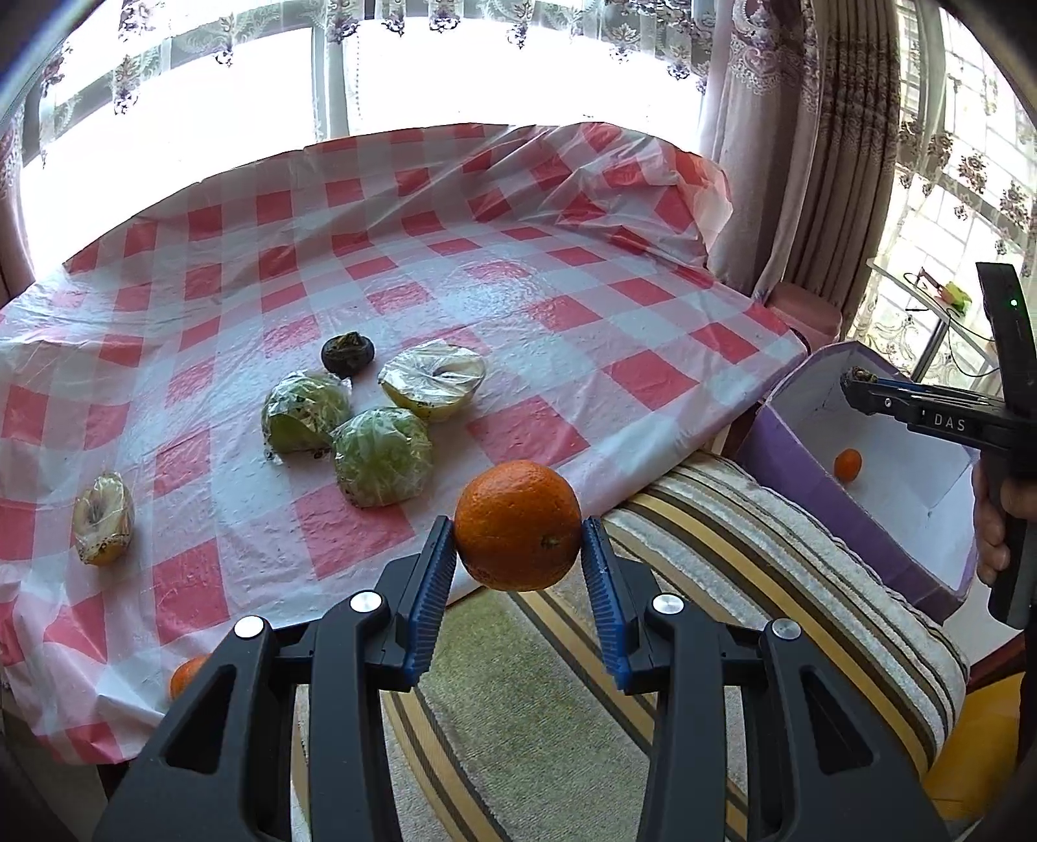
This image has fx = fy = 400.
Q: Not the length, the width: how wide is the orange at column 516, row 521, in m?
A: Around 0.037 m across.
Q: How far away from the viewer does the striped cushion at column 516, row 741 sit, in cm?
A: The depth is 10.4 cm.
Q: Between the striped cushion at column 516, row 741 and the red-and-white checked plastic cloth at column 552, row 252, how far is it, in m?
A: Around 0.499 m.
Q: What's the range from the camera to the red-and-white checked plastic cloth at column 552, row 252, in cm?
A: It's 47.5 cm away.
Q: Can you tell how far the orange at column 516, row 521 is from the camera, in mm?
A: Somewhere near 107 mm.
